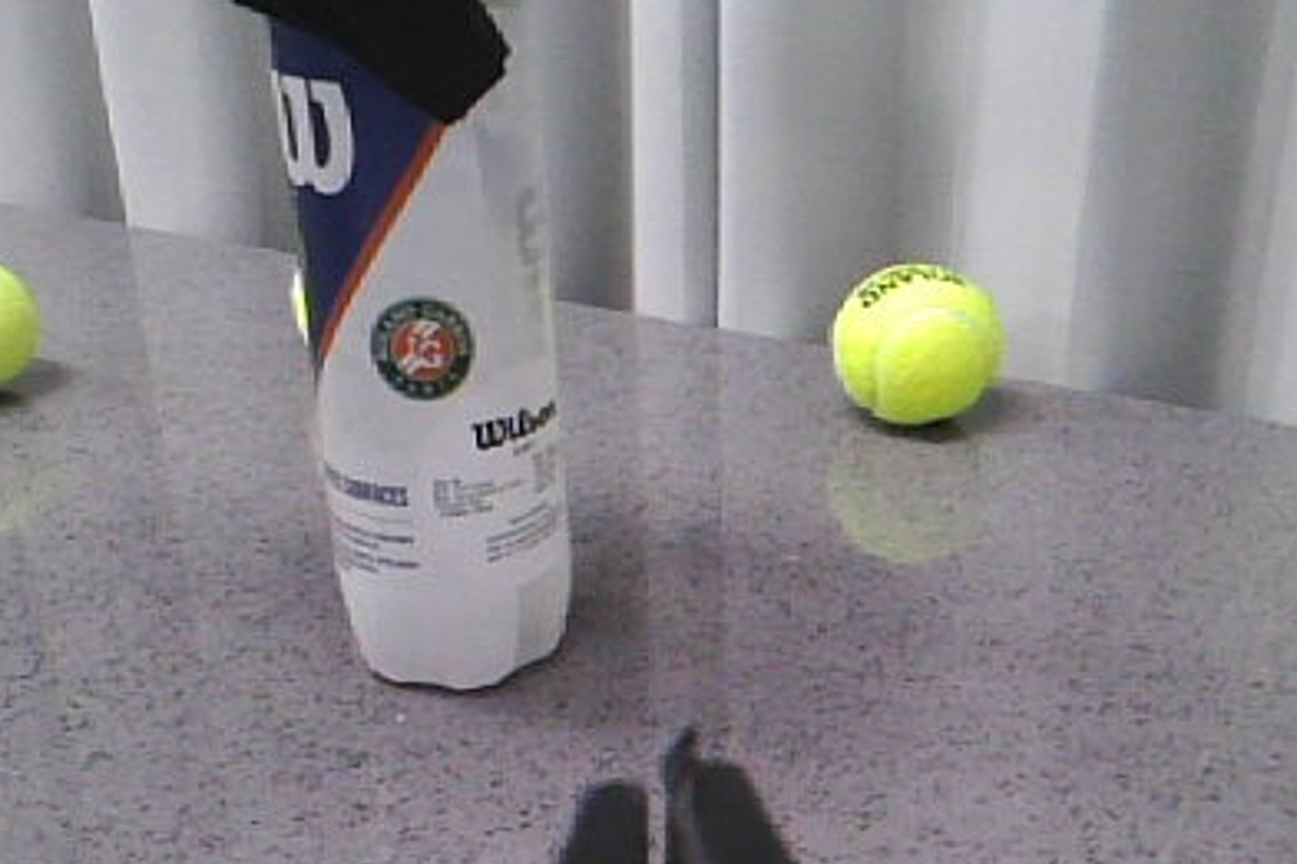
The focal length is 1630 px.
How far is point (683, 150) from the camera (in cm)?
76.8
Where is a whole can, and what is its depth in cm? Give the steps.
Location: (425, 253)
Edge pixels: (308, 341), (552, 321)
Apparent size = √((552 − 308)² + (341 − 321)²) = 245 px
True size ≈ 6.9 cm
Distance from the camera = focal length × true size ÷ apparent size = 1630 × 6.9 ÷ 245 = 45.9 cm
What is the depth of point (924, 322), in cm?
65.0
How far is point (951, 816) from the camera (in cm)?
44.7
